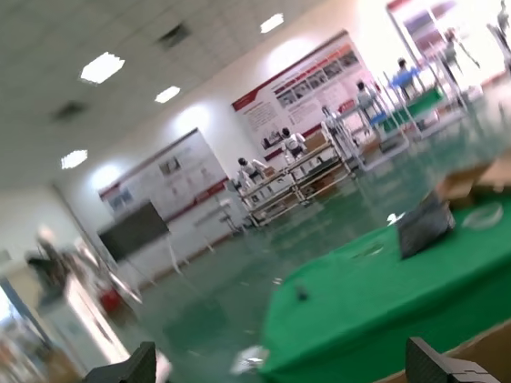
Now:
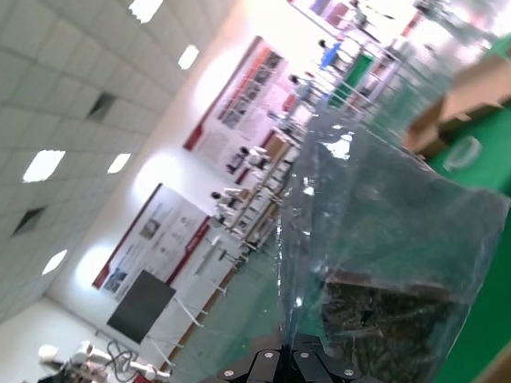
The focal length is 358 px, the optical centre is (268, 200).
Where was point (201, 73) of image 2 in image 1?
[277, 44]
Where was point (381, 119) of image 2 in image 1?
[425, 157]
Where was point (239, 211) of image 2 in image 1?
[257, 185]
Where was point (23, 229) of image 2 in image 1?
[62, 119]
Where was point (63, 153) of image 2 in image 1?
[122, 62]
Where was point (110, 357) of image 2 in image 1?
[97, 263]
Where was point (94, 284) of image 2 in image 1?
[100, 194]
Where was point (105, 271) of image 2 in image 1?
[114, 187]
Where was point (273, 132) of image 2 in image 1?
[320, 126]
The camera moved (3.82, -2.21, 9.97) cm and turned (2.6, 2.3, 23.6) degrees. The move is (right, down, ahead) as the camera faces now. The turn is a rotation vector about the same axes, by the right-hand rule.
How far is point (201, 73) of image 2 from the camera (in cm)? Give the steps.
In image 1: (277, 44)
Lens distortion: small
Without the rotation = (277, 44) rotated by (-2.6, -2.3, -23.6) degrees = (204, 74)
Shift in x = 204 - 201 = 3 px, too small to triangulate
Estimated depth: about 787.7 cm
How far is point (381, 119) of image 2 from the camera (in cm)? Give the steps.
In image 1: (425, 157)
Lens distortion: small
Without the rotation = (425, 157) rotated by (-2.6, -2.3, -23.6) degrees = (381, 119)
Shift in x = 381 - 381 = 0 px, too small to triangulate
Estimated depth: about 531.9 cm
